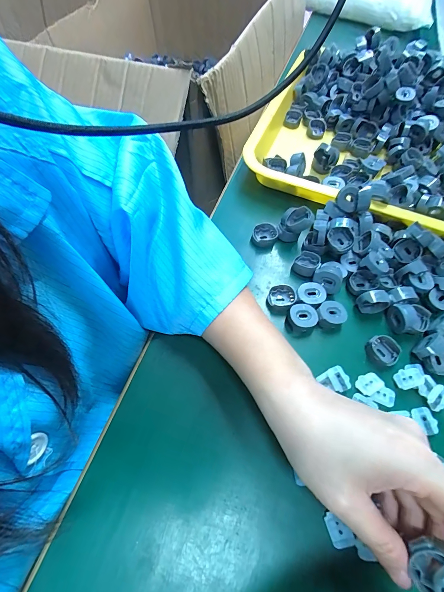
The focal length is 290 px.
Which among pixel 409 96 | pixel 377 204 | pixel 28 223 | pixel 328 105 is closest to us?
pixel 28 223

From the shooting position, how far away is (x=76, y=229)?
20.1cm

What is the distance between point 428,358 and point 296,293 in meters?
0.14

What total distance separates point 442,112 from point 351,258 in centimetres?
29.4

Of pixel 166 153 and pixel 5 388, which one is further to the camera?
pixel 166 153

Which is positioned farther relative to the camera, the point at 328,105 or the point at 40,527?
the point at 328,105

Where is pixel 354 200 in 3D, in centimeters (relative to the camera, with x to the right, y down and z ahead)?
(14.5, -10.4, 31.4)

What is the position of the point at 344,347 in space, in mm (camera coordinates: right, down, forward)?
(124, 52, 287)

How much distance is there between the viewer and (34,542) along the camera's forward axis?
188mm

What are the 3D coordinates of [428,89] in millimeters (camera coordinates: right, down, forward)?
(297, -297, 416)

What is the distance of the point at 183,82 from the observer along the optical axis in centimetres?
35.3

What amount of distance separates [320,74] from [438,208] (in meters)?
0.29

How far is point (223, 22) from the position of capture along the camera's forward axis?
2.657 ft

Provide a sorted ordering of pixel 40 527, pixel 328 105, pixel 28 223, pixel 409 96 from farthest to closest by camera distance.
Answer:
1. pixel 328 105
2. pixel 409 96
3. pixel 40 527
4. pixel 28 223

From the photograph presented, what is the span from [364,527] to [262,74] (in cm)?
58.4

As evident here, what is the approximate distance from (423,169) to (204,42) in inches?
31.66

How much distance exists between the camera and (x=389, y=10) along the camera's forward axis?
0.64m

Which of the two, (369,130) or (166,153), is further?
(369,130)

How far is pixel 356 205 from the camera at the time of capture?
314 millimetres

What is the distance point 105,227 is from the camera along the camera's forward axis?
0.706 ft

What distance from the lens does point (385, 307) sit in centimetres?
29.2

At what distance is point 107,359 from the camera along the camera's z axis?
0.839ft

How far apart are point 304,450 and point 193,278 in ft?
0.45
